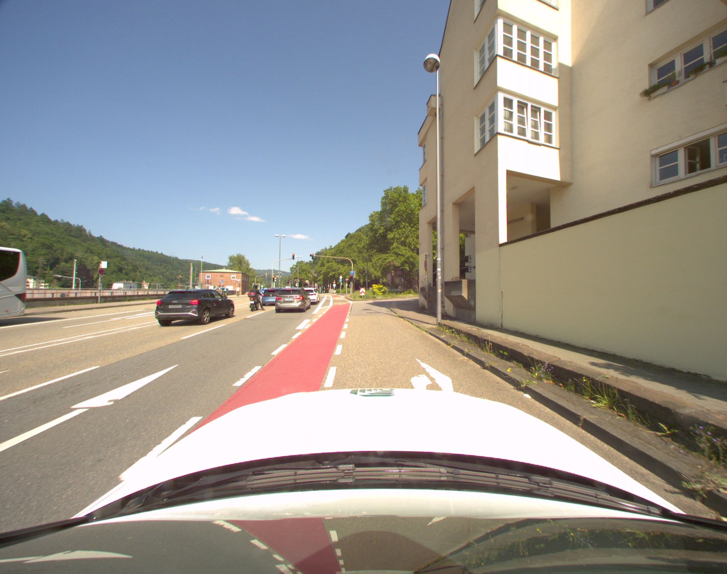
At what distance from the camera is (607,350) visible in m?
5.49

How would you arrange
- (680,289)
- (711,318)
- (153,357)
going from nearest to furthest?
(711,318) → (680,289) → (153,357)

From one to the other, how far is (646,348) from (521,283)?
3451 millimetres

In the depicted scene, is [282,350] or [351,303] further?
[351,303]

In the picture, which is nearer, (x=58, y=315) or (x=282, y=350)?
(x=282, y=350)

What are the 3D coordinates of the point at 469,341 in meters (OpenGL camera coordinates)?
(2.55, -1.40, -6.91)

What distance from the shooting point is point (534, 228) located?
15.5 m

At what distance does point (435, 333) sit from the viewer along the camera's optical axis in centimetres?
849

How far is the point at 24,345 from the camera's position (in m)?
7.61

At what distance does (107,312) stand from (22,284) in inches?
272

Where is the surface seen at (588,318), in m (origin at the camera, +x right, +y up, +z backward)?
(4.79, -0.71, -5.94)

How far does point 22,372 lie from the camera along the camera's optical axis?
5.15m

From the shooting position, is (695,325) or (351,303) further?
(351,303)

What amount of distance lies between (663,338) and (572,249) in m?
2.48

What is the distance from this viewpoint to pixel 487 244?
9.79 meters

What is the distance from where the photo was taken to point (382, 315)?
14.4 m

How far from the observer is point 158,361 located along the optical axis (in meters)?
5.69

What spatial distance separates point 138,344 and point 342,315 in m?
8.84

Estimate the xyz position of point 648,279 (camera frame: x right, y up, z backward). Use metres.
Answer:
(4.94, 0.11, -4.81)

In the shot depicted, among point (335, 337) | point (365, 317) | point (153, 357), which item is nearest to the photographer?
point (153, 357)

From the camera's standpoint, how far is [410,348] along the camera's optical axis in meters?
6.71

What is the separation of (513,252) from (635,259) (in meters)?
3.48

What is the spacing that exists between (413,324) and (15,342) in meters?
12.7
